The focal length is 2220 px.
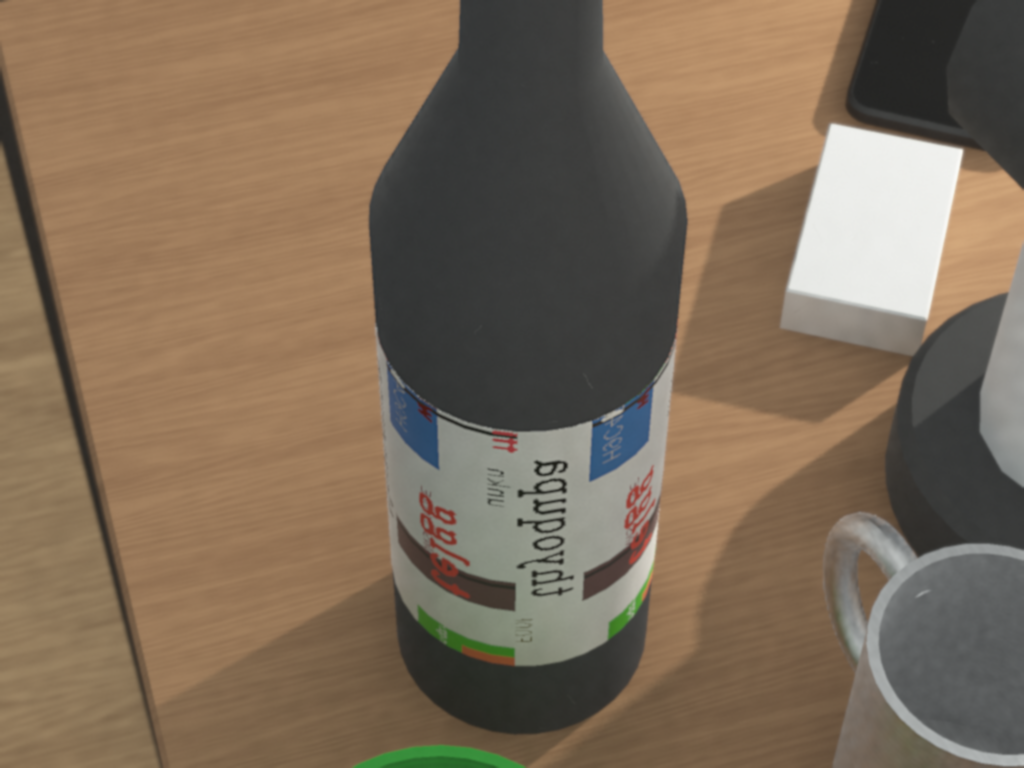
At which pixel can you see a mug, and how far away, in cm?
(928, 651), 62.0 cm

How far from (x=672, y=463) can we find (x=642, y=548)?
4.29 inches

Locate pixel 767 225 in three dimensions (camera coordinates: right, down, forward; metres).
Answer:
(0.089, -0.055, 0.775)

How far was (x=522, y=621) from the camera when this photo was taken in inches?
23.74

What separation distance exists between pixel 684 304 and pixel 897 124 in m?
0.113

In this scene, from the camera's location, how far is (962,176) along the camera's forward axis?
0.790 meters

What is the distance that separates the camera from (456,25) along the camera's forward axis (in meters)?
0.836

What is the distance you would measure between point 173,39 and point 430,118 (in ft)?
1.169

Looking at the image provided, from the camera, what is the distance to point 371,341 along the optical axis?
0.743m

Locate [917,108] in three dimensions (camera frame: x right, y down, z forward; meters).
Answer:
(0.146, -0.099, 0.799)

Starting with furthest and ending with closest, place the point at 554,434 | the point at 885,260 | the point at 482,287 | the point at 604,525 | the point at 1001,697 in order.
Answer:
1. the point at 885,260
2. the point at 1001,697
3. the point at 604,525
4. the point at 554,434
5. the point at 482,287

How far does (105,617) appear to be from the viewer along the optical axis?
1760mm

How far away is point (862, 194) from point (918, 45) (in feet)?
0.301

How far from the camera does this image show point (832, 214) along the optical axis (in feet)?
2.464

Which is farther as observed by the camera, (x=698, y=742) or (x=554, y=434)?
(x=698, y=742)

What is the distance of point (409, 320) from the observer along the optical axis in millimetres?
520

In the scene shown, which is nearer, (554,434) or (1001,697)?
(554,434)

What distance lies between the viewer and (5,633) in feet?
5.745
